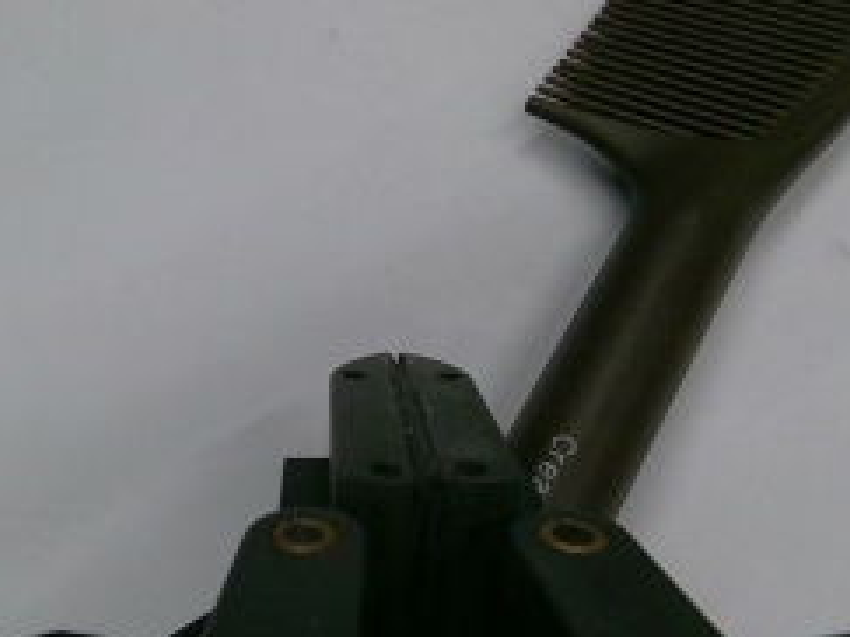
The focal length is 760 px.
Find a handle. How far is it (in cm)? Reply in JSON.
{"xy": [603, 393], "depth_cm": 10.2}
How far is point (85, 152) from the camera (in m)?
0.152
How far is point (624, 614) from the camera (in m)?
0.062
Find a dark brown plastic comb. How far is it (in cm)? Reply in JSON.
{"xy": [711, 89], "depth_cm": 13.3}
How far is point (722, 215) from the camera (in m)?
0.121
